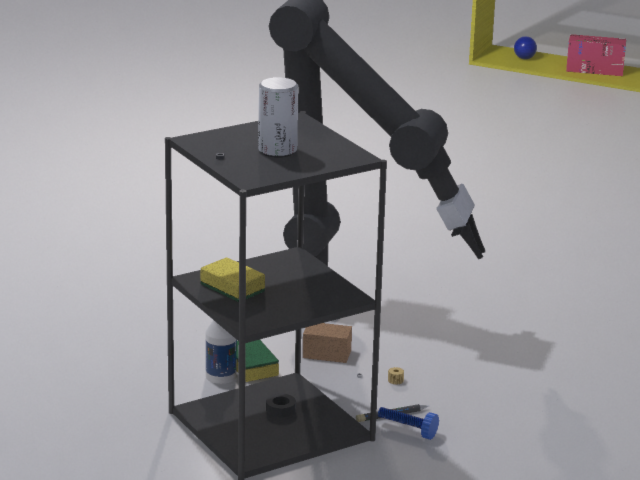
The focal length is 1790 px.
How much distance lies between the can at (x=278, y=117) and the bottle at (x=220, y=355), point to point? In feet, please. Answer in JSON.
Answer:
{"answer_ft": 2.0}
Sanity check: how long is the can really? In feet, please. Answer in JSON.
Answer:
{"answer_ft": 0.4}
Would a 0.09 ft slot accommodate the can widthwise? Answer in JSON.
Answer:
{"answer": false}
